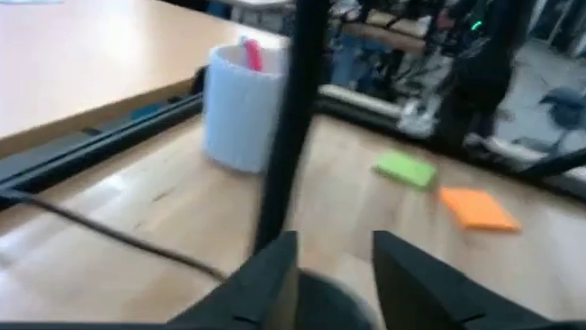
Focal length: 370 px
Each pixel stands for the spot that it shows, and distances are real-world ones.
Distance from the spot at 169,151 to the spot at 570,211? Roughly is fine.
552 mm
Of the spot at 316,267 and the spot at 570,211, which lies nearer to the camera?
the spot at 316,267
Please report the distance between the lens and the spot at 544,242. Roughly is fine.
425 mm
